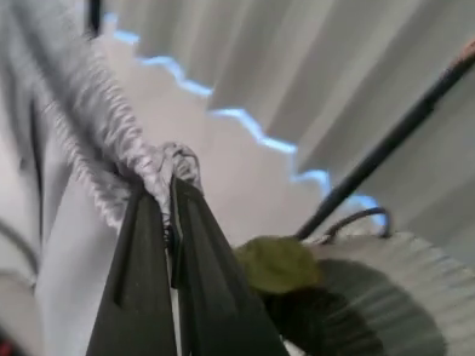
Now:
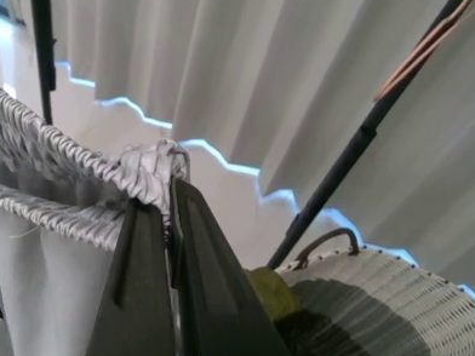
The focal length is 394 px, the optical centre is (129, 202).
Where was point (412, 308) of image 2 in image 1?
[437, 300]
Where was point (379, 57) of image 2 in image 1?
[448, 36]
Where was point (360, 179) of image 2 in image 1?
[401, 168]
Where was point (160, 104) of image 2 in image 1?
[202, 69]
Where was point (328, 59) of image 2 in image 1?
[390, 34]
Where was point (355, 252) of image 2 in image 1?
[387, 235]
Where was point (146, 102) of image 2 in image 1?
[187, 65]
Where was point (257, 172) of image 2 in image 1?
[293, 149]
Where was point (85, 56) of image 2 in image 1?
[133, 9]
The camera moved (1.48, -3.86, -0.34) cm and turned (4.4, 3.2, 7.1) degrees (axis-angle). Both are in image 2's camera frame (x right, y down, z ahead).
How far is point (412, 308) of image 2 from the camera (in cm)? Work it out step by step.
Same point in image 1: (437, 300)
Lens distortion: too large to triangulate
Depth by eye ≈ 85.7 cm
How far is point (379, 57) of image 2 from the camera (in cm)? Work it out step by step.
Same point in image 1: (448, 36)
Lens distortion: too large to triangulate
Depth by eye ≈ 102.0 cm
